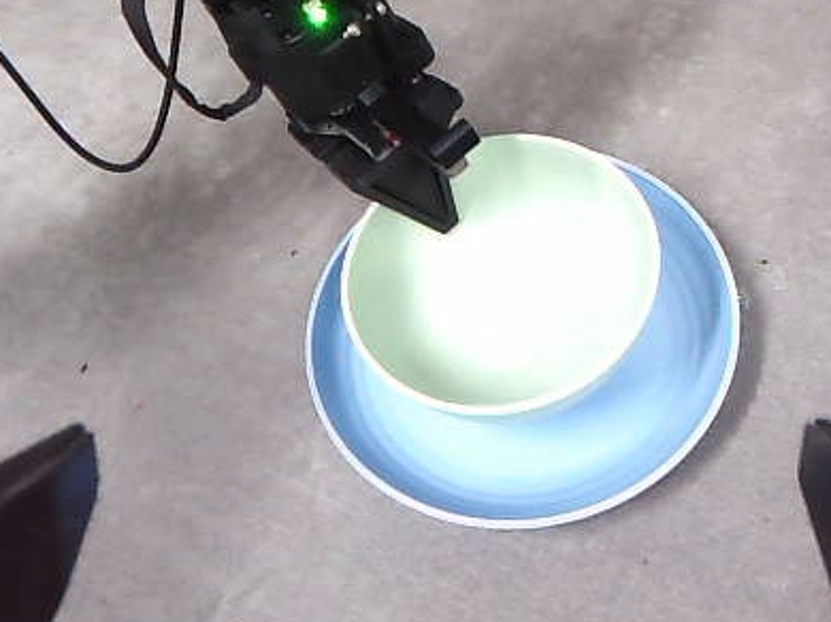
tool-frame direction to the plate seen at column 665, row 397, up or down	down
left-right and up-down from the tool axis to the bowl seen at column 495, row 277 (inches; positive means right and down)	0.9, 4.6
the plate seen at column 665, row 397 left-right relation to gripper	right
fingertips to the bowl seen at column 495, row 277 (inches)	13.1
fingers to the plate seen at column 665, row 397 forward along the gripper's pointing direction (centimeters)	26.5
